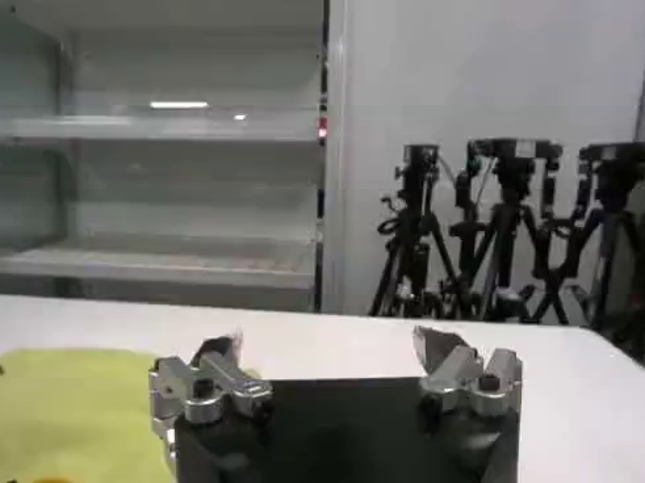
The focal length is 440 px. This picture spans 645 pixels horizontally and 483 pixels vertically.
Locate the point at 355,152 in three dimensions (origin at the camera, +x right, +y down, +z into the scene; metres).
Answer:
(0.115, -0.311, 1.538)

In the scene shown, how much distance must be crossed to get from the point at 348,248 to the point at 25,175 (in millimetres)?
1059

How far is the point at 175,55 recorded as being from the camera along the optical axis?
143.6cm

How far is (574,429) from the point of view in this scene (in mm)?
377

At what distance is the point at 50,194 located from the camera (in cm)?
142.8

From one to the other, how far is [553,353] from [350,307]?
3.502 ft

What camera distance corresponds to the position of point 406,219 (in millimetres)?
1170

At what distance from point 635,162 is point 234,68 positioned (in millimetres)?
1185

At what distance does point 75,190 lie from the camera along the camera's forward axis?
150.4cm

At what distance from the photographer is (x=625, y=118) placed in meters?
1.519

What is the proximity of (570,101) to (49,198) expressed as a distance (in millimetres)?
1808

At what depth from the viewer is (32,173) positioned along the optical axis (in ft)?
4.428

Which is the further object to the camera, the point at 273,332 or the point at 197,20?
the point at 197,20

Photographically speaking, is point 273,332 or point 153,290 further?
point 153,290

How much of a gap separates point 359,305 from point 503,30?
1085 millimetres

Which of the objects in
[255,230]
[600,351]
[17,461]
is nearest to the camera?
[17,461]

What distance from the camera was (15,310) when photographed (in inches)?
24.64

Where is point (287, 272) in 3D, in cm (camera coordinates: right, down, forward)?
(-8.9, 7.7, 109.0)

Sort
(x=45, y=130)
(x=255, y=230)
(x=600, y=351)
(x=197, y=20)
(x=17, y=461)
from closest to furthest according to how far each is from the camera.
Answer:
(x=17, y=461) → (x=600, y=351) → (x=45, y=130) → (x=197, y=20) → (x=255, y=230)

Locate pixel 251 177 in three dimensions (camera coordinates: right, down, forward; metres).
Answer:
(-0.234, -0.209, 1.439)

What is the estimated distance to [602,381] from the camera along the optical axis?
465 millimetres

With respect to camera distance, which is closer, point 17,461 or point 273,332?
point 17,461

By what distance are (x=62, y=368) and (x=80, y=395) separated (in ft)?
0.146
